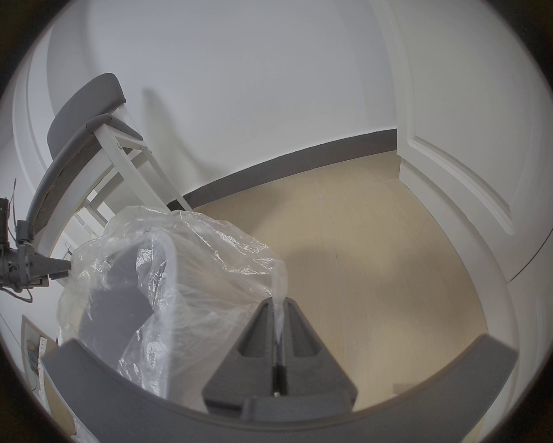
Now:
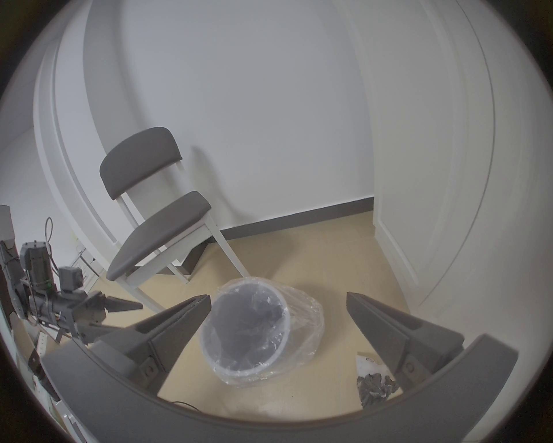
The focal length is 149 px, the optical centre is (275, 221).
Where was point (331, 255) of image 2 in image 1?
[335, 206]
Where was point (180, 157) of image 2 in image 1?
[123, 100]
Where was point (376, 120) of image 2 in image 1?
out of view
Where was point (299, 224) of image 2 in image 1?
[287, 174]
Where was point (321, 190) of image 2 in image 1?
[314, 119]
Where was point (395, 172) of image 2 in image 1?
out of view
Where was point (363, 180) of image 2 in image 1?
[371, 104]
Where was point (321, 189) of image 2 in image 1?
[313, 116]
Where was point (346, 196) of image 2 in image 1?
[351, 128]
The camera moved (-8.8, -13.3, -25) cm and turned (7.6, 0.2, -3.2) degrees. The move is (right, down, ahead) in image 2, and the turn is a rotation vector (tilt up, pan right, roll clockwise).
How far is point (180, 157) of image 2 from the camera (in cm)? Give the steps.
Same point in image 1: (123, 100)
Lens distortion: too large to triangulate
Estimated depth ~ 58.0 cm
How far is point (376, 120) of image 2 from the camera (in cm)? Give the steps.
Same point in image 1: out of view, so can't triangulate
Estimated depth ~ 33.7 cm
